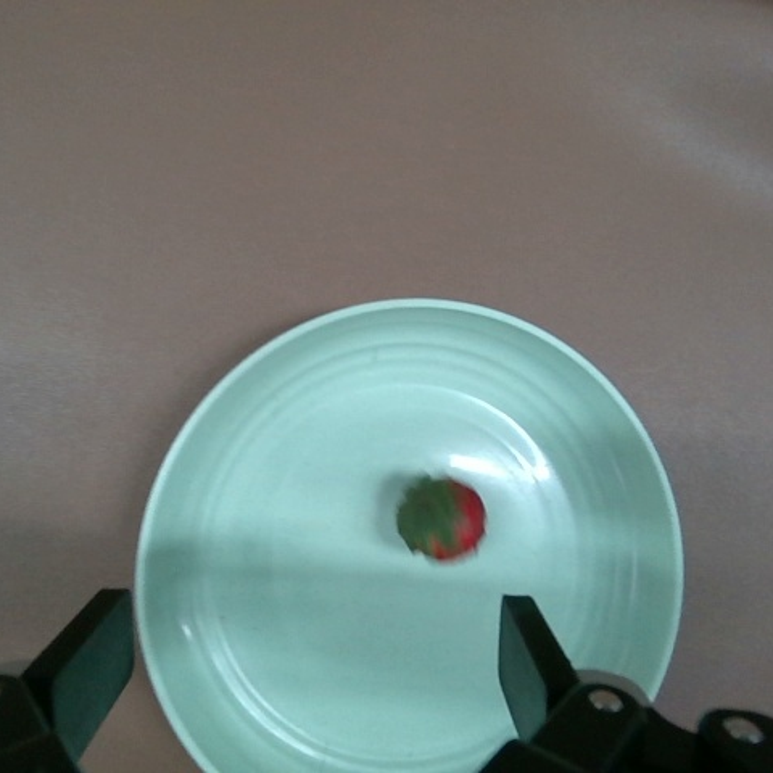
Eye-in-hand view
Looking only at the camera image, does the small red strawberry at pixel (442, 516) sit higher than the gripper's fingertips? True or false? True.
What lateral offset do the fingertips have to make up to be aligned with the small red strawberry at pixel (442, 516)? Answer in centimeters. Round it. Approximately 4 centimeters to the right.
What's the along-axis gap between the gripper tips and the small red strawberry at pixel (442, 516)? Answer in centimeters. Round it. 6 centimeters ahead.
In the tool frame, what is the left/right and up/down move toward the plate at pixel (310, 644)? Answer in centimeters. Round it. Shift 1 centimeter to the left and 4 centimeters down.
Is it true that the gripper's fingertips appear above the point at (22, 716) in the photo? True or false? True.
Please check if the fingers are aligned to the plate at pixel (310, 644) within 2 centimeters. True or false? False
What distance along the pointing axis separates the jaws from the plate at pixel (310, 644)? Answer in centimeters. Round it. Estimated 7 centimeters.
